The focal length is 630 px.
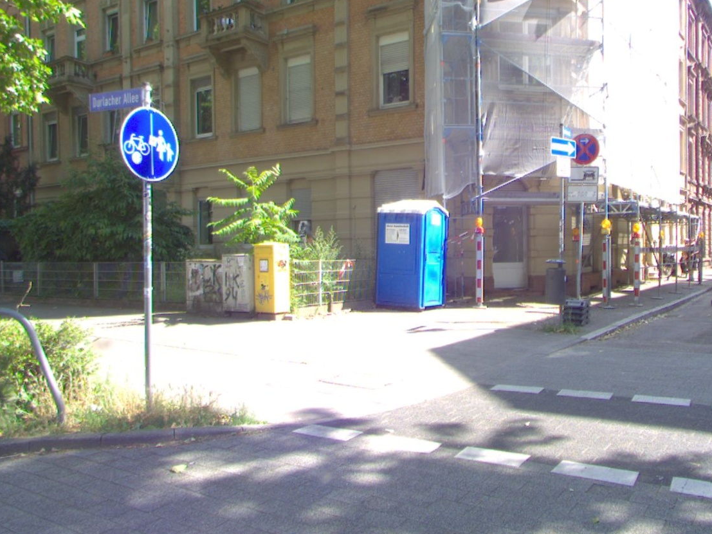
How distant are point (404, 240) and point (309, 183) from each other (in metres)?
7.43

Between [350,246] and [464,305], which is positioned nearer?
[464,305]

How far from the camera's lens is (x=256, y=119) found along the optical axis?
21.2 meters

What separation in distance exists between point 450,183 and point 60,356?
39.2 feet

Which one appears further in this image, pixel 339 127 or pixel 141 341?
pixel 339 127

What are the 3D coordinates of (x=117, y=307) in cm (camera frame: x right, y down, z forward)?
(-529, 86, 1482)

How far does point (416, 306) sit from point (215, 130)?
12067 millimetres

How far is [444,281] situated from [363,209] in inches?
201

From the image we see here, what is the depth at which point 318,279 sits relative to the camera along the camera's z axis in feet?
40.8

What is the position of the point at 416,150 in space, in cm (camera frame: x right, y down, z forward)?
(167, -304, 1706)

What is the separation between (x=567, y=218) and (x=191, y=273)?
9942 millimetres

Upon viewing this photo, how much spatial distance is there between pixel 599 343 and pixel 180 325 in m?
7.19

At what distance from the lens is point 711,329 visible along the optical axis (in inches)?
446

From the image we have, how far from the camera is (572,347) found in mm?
9125

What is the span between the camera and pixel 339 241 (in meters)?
18.6

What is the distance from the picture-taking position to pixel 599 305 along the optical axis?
49.1ft

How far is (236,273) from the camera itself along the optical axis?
11988 millimetres

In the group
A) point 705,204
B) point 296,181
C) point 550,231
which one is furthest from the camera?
point 705,204

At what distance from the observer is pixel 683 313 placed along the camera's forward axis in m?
15.1

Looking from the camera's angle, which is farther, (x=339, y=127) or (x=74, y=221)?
(x=339, y=127)

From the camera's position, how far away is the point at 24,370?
5872 millimetres

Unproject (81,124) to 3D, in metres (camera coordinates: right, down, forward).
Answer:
(-11.41, -5.76, 27.67)

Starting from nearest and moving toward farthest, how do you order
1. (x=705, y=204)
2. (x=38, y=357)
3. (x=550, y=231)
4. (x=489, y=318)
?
(x=38, y=357) < (x=489, y=318) < (x=550, y=231) < (x=705, y=204)
